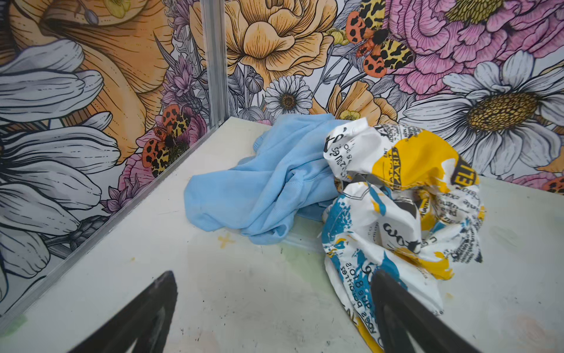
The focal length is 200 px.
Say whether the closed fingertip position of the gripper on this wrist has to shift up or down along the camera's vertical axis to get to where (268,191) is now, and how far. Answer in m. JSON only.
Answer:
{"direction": "up", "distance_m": 0.024}

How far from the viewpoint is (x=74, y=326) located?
197 millimetres

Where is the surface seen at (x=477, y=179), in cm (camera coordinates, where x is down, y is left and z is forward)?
(0.8, -19.0, 18.6)

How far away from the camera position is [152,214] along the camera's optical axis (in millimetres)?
300

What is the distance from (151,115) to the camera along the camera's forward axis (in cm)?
37.1

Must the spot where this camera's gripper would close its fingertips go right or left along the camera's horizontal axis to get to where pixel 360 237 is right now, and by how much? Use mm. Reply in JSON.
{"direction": "right", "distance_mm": 88}

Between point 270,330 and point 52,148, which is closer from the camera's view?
point 270,330

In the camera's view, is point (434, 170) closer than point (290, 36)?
Yes

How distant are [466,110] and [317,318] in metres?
0.504

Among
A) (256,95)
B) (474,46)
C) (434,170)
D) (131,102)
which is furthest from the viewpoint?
(256,95)

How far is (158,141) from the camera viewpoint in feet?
1.329

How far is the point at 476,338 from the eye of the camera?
22.1 cm

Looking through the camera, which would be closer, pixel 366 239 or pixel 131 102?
pixel 366 239

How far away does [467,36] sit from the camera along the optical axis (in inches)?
14.43

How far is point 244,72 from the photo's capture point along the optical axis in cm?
52.4

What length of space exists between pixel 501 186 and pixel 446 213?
42.1cm

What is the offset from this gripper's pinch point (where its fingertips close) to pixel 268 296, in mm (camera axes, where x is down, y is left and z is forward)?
(87, 9, 139)

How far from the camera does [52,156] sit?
0.244m

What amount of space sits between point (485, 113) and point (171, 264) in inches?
25.40

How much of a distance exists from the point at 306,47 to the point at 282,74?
80mm

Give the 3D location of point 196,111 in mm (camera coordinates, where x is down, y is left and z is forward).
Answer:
(-140, 202, 504)

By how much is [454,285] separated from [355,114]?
1.194 ft

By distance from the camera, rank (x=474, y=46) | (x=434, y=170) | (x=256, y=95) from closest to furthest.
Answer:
(x=434, y=170), (x=474, y=46), (x=256, y=95)

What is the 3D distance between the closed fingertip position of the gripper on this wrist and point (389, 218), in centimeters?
12.4

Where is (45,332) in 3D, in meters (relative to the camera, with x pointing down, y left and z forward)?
(0.147, 0.223, 0.191)

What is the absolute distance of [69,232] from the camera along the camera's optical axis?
0.283m

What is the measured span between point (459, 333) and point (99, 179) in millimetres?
513
